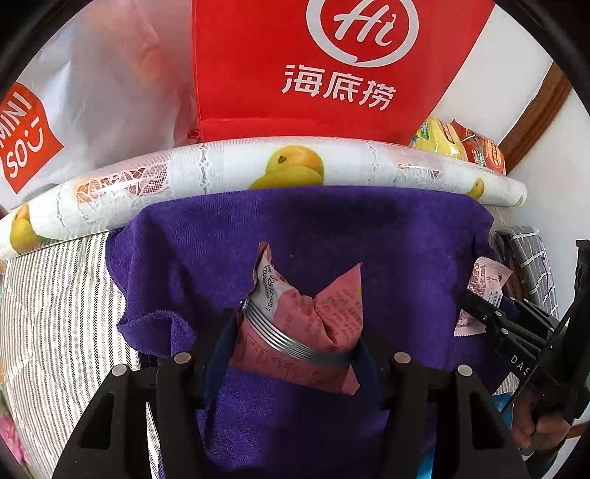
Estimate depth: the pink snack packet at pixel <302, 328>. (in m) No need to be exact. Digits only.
0.09

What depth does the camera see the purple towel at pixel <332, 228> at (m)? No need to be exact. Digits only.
0.18

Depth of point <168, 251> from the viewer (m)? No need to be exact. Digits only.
0.14

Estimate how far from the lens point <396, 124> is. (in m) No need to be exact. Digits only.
0.18

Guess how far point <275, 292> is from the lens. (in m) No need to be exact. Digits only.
0.09

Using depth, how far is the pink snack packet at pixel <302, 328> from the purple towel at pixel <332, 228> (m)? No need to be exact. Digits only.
0.11

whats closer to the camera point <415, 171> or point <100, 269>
point <100, 269>

